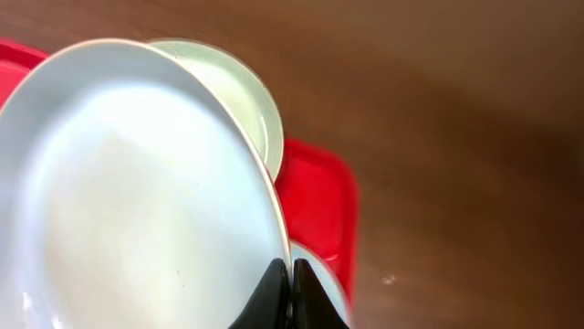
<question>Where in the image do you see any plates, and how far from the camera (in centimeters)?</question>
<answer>(128, 191), 14 cm</answer>
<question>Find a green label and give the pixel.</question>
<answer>no green label in this image</answer>
